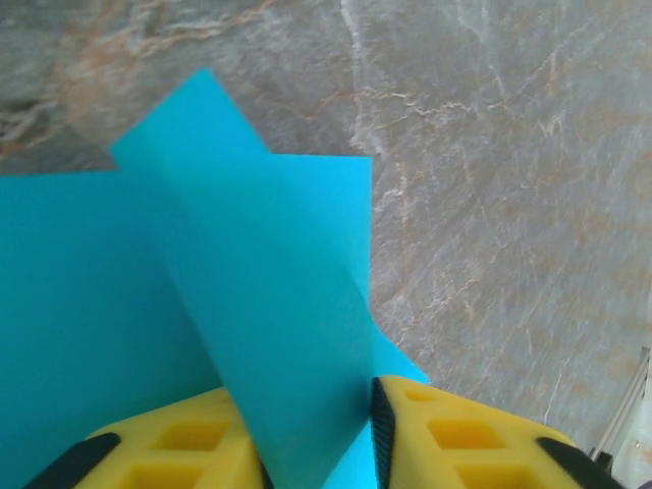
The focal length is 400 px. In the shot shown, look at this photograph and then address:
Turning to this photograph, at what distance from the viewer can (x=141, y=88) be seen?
7.0 centimetres

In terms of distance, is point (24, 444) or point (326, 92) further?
point (326, 92)

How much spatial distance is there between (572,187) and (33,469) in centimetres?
26.5

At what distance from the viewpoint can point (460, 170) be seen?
0.15 meters

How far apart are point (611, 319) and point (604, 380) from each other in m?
0.07

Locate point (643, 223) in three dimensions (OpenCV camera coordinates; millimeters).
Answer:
(315, -21, 388)

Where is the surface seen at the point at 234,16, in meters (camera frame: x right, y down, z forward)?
(-0.017, -0.046, 0.079)

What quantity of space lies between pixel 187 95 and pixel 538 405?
273 millimetres

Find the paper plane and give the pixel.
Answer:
(265, 306)

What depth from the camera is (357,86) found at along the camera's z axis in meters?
0.10

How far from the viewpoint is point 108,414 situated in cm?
7.1

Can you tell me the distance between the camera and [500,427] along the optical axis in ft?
0.22

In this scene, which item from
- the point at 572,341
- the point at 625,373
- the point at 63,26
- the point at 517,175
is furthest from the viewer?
the point at 625,373

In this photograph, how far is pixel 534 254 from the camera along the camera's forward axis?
20.7 centimetres

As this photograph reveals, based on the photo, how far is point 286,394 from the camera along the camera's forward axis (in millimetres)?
73

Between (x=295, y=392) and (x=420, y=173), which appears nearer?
(x=295, y=392)

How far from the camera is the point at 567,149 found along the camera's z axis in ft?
0.71
